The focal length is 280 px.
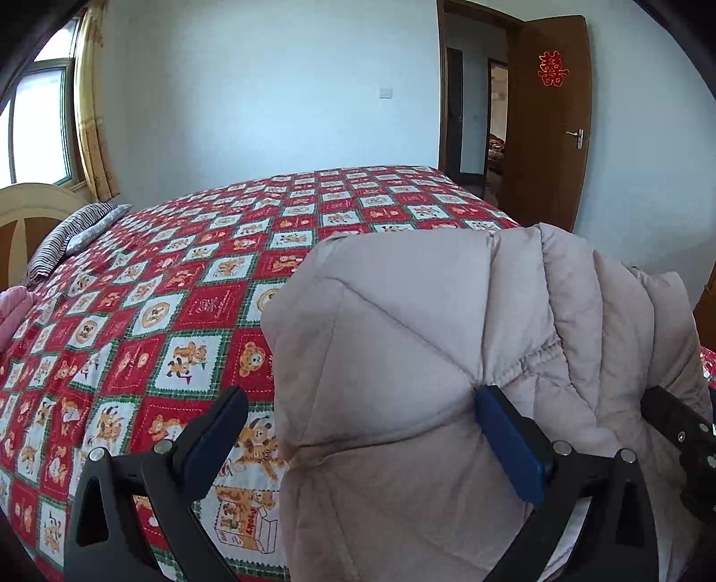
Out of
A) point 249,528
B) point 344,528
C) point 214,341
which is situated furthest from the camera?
point 214,341

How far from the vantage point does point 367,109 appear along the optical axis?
1629 mm

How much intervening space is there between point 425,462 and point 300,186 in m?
0.944

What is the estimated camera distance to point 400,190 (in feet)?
2.340

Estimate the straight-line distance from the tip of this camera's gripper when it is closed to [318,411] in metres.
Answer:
0.043

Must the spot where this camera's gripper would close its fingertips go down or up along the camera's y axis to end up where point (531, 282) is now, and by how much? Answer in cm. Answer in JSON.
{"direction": "up", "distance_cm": 4.6}

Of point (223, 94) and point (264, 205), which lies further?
point (223, 94)

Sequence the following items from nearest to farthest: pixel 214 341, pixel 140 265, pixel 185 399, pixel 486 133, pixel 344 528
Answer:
pixel 344 528 < pixel 185 399 < pixel 214 341 < pixel 140 265 < pixel 486 133

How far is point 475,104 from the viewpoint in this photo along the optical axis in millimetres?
2889

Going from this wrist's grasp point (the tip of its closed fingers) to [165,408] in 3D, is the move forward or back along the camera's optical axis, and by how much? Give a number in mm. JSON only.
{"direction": "forward", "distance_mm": 79}

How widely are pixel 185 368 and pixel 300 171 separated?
192.4cm

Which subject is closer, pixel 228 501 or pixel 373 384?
pixel 373 384

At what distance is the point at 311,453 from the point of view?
8.6 centimetres

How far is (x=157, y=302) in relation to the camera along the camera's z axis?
340mm

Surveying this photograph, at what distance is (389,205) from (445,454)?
60.7cm

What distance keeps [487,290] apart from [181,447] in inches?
4.88

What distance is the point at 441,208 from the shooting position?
588 mm

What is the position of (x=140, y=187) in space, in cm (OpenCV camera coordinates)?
(-179.0, -98.1, 152.9)

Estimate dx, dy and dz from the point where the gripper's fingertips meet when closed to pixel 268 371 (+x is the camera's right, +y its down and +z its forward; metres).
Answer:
(-0.090, 0.026, 0.121)

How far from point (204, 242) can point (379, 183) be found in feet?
1.794

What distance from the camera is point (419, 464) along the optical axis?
81mm

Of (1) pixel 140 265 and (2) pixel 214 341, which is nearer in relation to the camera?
(2) pixel 214 341

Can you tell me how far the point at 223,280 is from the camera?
0.372m

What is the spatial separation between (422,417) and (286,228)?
20.25 inches

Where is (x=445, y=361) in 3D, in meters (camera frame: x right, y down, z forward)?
(0.031, 0.019, 0.097)

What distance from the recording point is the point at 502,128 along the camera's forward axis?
121.67 inches

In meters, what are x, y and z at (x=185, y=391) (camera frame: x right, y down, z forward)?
(-0.176, 0.083, 0.226)
